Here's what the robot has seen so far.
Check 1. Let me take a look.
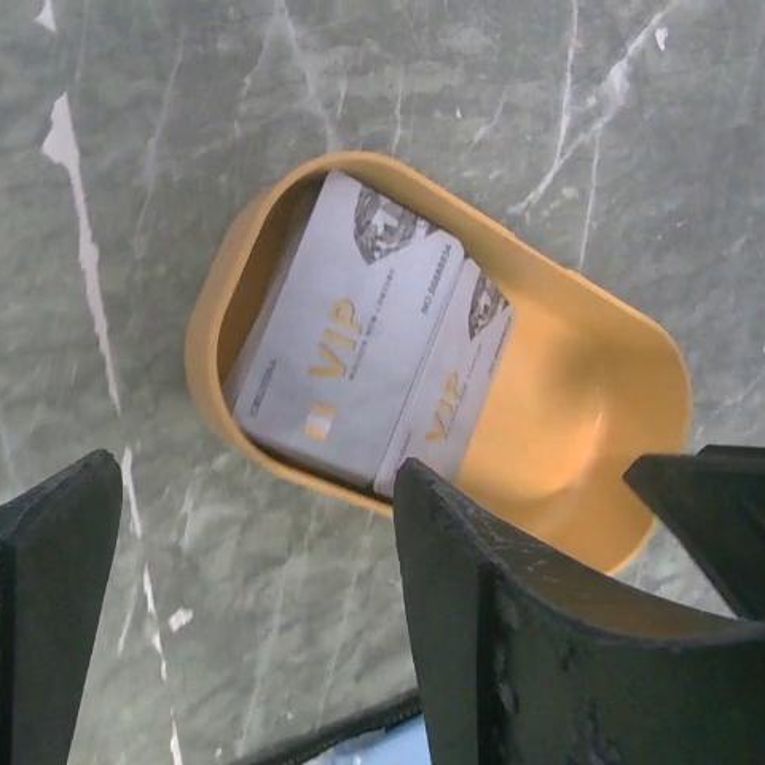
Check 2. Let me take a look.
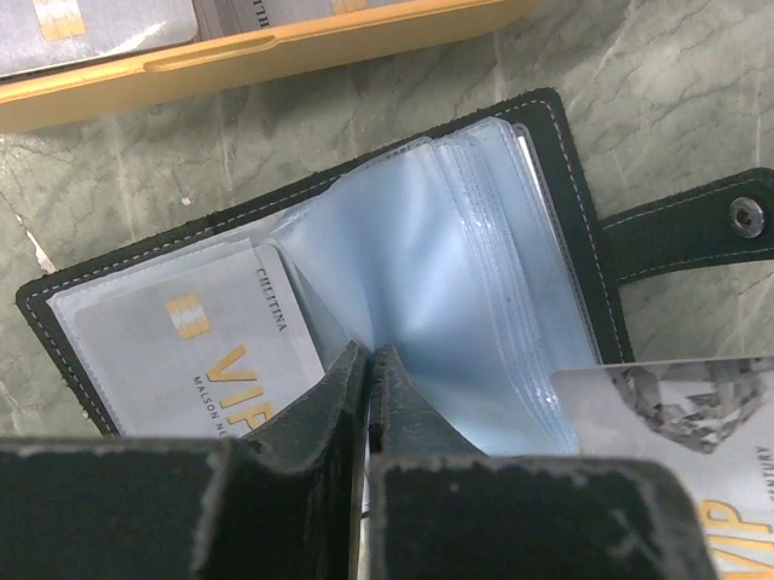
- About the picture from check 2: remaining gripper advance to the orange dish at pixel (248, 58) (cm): 2.0
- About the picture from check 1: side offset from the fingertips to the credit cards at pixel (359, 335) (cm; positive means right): 3.0
